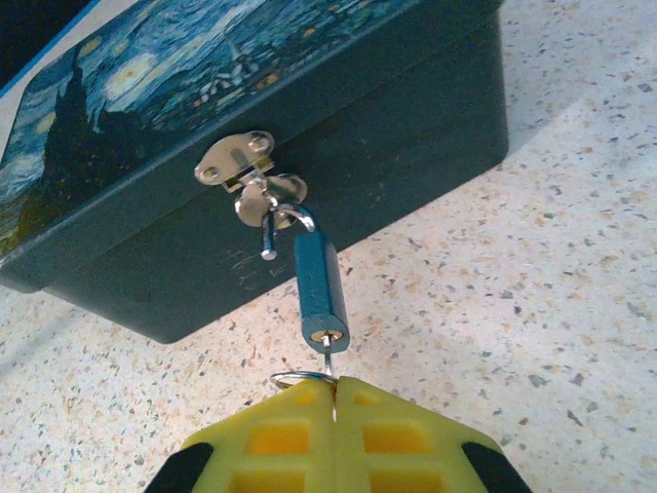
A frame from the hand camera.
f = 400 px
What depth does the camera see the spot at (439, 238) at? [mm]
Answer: 145 mm
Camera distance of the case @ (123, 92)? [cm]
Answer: 13.4 cm
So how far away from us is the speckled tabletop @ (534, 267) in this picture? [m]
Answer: 0.126 m
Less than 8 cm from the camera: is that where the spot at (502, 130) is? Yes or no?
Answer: No
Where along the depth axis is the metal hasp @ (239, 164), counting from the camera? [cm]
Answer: 10.8 cm
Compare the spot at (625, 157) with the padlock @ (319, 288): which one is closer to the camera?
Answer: The padlock @ (319, 288)
